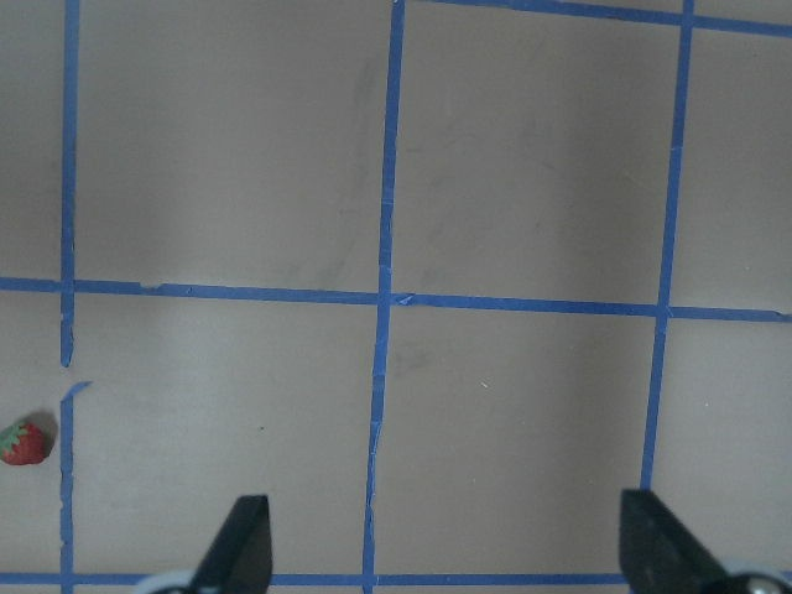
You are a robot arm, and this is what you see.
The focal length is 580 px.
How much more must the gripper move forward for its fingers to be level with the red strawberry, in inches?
10.1 inches.

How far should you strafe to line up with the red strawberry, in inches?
Left by 11.6 inches.

